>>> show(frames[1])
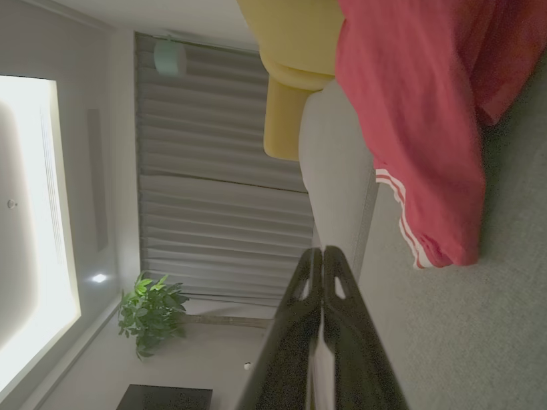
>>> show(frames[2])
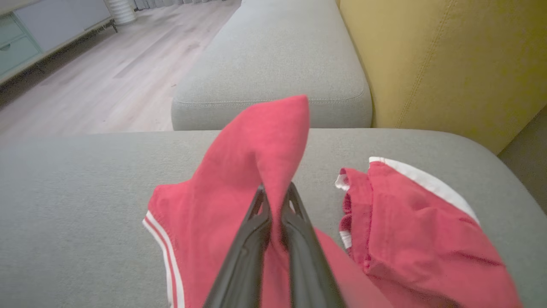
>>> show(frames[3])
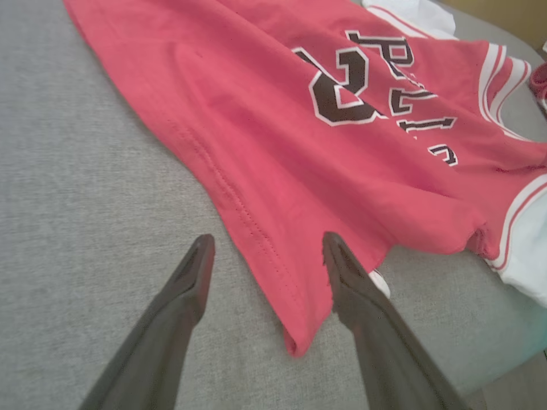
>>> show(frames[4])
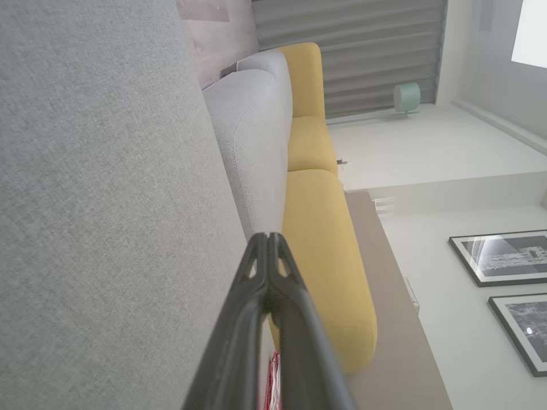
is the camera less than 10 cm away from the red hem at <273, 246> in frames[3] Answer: No
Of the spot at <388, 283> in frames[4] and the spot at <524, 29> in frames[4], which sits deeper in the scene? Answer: The spot at <524, 29> in frames[4]
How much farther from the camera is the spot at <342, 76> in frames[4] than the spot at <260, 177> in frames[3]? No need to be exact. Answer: 339 cm
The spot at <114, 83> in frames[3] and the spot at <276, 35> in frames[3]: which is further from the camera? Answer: The spot at <276, 35> in frames[3]
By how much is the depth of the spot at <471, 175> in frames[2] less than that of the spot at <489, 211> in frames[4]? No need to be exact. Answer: 176 cm
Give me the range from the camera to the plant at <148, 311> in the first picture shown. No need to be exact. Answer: Approx. 356 cm
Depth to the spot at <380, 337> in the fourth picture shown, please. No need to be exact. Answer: Approx. 106 cm
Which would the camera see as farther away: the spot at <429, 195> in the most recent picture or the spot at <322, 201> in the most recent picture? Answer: The spot at <429, 195> in the most recent picture
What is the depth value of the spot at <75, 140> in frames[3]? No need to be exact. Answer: Approx. 15 cm
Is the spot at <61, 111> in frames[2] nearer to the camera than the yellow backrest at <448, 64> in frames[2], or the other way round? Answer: The yellow backrest at <448, 64> in frames[2]
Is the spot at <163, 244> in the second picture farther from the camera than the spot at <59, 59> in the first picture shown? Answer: No
